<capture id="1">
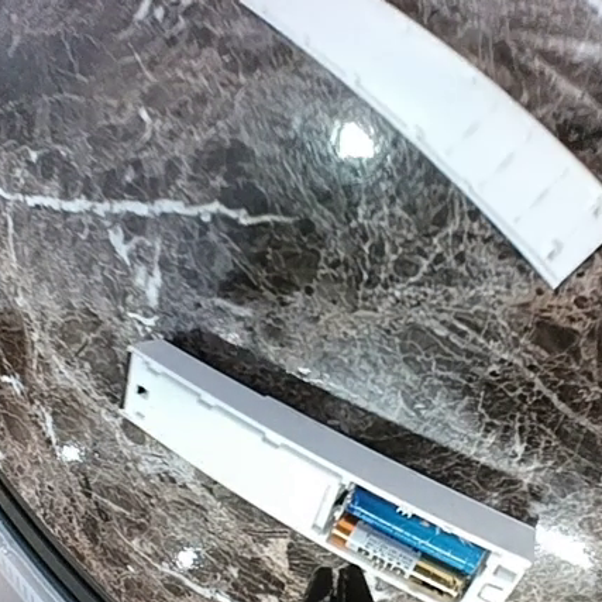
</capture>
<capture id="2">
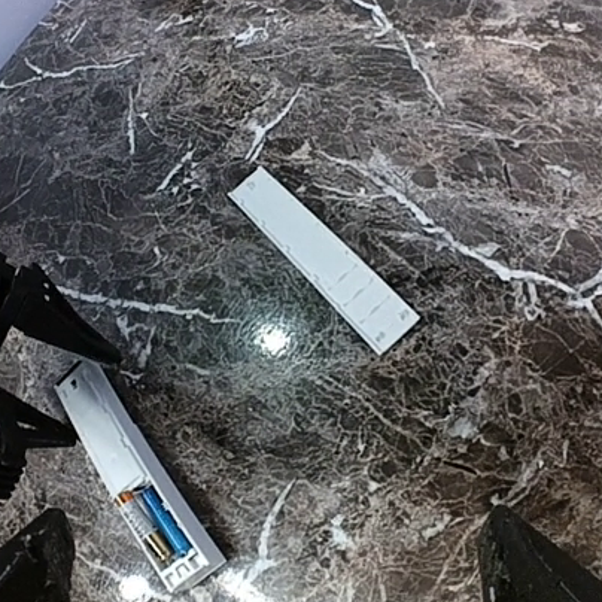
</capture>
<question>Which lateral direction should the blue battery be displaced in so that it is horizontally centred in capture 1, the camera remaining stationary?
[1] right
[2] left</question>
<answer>2</answer>
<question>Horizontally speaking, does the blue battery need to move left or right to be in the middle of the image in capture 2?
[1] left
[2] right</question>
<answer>2</answer>
